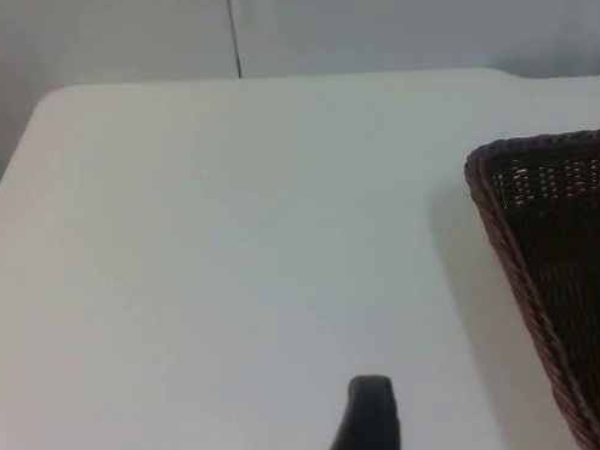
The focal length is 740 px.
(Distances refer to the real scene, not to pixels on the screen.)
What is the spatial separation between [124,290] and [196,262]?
0.06 metres

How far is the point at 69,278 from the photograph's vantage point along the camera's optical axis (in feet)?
2.01

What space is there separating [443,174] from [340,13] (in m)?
0.21

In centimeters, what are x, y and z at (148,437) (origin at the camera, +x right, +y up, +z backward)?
(-10.0, -14.1, -50.0)

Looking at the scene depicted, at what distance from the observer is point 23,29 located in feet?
2.55

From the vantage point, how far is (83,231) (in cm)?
65.4

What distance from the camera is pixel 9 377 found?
0.54 meters

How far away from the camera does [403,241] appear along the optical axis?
0.62 meters

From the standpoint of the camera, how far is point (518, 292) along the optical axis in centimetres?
48.6

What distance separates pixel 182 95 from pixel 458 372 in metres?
0.44

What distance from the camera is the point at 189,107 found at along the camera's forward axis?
0.79 metres

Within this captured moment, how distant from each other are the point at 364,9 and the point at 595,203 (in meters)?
0.31

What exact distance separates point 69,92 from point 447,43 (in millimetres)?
412

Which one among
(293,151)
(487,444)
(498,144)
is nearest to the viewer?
(487,444)

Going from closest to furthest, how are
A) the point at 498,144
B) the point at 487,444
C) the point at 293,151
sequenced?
1. the point at 487,444
2. the point at 498,144
3. the point at 293,151

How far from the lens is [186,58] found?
80.2 cm

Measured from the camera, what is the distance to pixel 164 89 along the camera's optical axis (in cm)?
81.5

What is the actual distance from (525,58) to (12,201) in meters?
0.54

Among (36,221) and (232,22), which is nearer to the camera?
(36,221)

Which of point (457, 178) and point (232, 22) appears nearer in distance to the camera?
point (457, 178)

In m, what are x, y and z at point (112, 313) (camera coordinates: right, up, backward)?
(-0.145, -0.069, -0.582)

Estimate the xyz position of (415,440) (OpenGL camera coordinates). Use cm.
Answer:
(7.5, -14.0, -48.3)

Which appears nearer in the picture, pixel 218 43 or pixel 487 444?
pixel 487 444
